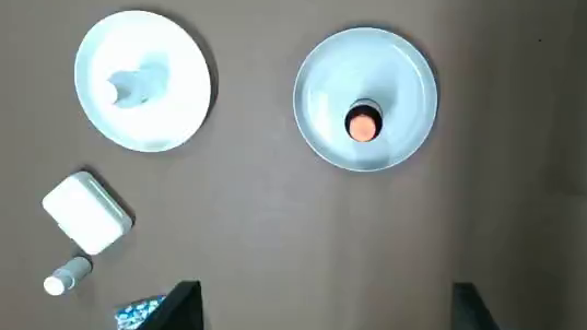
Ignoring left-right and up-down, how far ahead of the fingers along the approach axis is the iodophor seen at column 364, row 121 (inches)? About 12.6in, forward only.
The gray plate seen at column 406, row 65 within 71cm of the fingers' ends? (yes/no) Yes
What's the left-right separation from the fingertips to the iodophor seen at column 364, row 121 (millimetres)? 17mm to the right.
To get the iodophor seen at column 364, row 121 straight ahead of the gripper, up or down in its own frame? It's up.
